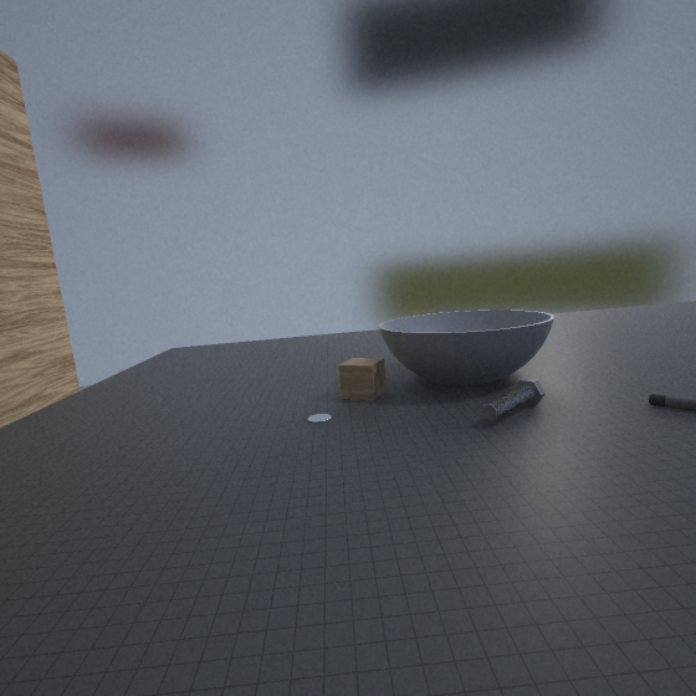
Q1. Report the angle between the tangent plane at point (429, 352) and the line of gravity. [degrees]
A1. 25 degrees

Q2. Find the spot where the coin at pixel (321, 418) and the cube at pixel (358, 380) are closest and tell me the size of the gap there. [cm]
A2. 4.4 cm

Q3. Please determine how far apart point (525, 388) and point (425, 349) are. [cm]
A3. 8.3 cm

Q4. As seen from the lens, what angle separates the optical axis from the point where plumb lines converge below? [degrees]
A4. 80 degrees

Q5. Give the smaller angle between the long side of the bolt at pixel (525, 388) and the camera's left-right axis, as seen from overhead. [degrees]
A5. 42 degrees

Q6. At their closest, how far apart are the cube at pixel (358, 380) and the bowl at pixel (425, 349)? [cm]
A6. 1.3 cm

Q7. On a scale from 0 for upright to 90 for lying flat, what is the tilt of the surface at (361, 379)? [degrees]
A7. 0 degrees

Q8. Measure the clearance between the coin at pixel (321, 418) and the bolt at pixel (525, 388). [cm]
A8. 11.0 cm

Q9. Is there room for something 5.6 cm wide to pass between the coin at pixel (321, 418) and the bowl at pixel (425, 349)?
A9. yes

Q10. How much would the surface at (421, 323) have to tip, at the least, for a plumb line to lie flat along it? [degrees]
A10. 19 degrees

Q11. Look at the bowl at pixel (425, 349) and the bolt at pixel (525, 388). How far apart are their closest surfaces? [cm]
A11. 2.8 cm

